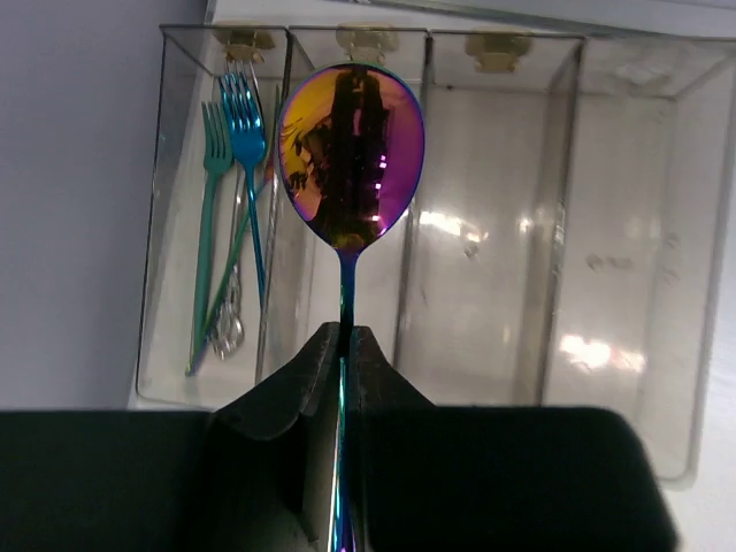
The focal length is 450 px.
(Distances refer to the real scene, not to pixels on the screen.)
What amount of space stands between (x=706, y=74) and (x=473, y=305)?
204 millimetres

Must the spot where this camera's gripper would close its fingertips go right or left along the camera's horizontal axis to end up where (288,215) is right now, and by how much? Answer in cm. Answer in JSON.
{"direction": "left", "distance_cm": 4.8}

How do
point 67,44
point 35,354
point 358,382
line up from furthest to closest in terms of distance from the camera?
point 35,354
point 67,44
point 358,382

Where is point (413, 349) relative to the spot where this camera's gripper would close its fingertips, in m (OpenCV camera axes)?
(0.040, 0.028, 0.159)

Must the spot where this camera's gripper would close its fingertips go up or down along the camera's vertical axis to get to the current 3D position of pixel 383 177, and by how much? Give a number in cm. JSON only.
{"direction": "up", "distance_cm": 4.3}

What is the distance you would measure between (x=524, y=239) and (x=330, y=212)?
0.705 ft

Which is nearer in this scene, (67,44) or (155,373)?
(67,44)

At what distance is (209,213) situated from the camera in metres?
0.33

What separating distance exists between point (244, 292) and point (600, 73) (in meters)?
0.27

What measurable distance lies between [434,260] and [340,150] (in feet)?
0.67

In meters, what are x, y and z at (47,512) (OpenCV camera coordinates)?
(-0.021, 0.015, 0.029)

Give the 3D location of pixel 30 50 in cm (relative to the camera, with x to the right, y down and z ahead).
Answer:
(-17.3, -12.2, 23.1)

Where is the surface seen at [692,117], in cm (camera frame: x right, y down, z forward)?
(21.1, -10.6, 28.4)

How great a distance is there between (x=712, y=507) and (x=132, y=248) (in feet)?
1.42

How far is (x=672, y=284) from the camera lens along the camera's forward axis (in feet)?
0.94

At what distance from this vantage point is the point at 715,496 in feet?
0.92

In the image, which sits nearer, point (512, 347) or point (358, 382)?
point (358, 382)

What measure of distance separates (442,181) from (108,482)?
0.970ft

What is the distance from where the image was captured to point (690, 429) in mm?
284

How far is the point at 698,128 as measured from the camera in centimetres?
28.3

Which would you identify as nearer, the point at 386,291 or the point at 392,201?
the point at 392,201

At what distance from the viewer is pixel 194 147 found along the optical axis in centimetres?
33.0

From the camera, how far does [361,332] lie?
12.9 centimetres

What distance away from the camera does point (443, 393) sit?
0.31 meters

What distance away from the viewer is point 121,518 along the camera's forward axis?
0.03m

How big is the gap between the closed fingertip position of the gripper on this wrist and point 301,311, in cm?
17.5

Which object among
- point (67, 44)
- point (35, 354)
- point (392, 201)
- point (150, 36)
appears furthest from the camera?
point (150, 36)
